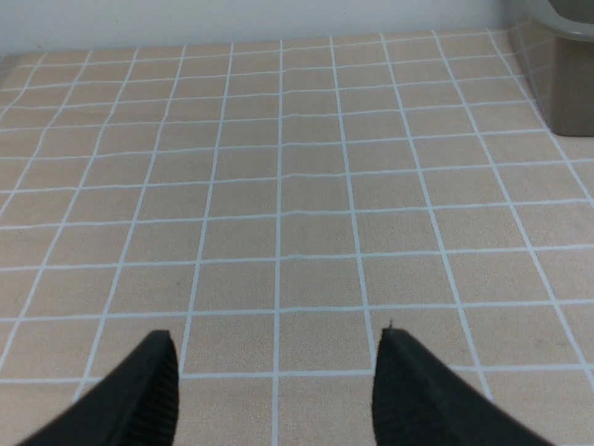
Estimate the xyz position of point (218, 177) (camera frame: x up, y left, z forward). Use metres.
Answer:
(0.032, 0.055, 0.393)

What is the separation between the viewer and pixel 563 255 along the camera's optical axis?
0.322 meters

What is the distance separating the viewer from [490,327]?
28.8 centimetres

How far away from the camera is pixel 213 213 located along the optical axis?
1.195 ft

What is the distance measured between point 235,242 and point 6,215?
162 mm

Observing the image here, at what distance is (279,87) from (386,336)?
0.399 metres

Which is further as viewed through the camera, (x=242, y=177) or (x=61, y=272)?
(x=242, y=177)

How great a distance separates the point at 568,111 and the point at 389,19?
222mm

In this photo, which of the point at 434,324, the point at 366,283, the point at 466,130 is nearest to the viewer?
the point at 434,324

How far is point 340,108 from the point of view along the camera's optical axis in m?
0.454

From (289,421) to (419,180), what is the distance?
193mm

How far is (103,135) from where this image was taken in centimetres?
44.0

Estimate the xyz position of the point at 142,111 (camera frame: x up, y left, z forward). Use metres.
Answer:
(0.093, 0.130, 0.463)

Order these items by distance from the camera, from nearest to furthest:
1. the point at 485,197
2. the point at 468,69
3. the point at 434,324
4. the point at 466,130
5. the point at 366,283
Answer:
the point at 434,324
the point at 366,283
the point at 485,197
the point at 466,130
the point at 468,69

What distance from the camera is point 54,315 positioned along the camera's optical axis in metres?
0.304

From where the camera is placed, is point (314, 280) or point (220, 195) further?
point (220, 195)

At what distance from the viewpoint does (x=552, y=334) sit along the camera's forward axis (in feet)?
0.927

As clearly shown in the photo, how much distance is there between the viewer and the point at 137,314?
30.2 cm

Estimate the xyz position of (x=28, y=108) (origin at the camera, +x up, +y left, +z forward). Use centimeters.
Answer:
(9.9, 23.3, 47.6)

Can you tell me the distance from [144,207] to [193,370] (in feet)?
0.453

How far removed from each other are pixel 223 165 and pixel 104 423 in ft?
1.091

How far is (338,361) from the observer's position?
276mm

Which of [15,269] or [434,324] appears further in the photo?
[15,269]
